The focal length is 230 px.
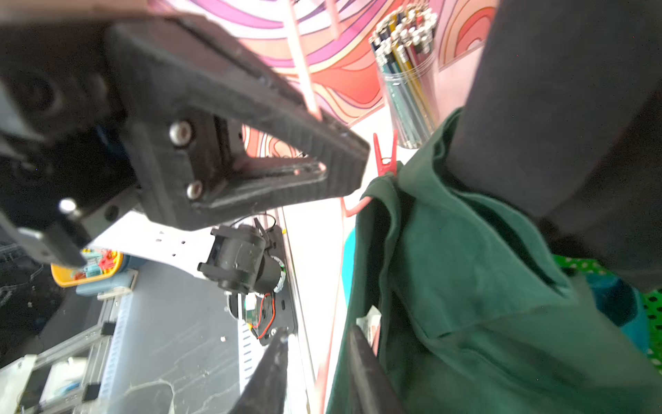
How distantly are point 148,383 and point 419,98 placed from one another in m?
0.69

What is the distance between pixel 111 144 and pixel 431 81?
0.39m

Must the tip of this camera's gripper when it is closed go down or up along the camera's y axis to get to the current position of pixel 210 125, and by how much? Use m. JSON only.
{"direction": "up", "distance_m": 0.078}

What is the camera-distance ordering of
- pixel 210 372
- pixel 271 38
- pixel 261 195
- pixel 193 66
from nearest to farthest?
pixel 193 66, pixel 261 195, pixel 210 372, pixel 271 38

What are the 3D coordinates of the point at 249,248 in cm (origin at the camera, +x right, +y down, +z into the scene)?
(-10.1, 5.6, 33.1)

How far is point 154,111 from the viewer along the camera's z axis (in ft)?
0.23

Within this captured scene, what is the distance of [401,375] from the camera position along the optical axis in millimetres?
199

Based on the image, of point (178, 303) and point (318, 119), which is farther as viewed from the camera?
point (178, 303)

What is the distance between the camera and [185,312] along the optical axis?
494mm

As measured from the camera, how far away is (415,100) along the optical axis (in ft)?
1.18

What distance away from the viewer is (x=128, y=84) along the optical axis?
0.07 m

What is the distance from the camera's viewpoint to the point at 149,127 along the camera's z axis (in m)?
0.07

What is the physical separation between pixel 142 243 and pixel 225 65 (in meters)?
0.31

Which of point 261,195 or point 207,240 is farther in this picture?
point 207,240

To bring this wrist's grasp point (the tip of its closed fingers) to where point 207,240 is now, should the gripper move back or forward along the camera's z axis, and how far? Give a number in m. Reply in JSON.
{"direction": "forward", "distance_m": 0.227}

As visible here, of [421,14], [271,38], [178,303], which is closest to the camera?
[421,14]

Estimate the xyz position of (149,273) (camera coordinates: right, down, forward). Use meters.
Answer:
(-0.450, 0.164, 0.611)

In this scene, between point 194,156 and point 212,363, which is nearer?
point 194,156

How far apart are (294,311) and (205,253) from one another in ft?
0.56

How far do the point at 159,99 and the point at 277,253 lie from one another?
1.317 ft

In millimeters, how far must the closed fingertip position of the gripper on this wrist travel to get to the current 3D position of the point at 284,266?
346

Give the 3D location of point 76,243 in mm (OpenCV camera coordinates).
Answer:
(-81, 11, 77)

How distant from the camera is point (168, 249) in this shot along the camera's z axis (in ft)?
1.00

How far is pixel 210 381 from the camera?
39.8cm

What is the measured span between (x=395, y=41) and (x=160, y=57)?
0.32 metres

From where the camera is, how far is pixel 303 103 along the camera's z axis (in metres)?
0.08

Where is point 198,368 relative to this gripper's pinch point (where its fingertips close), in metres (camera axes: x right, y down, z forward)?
(-0.222, 0.224, 0.325)
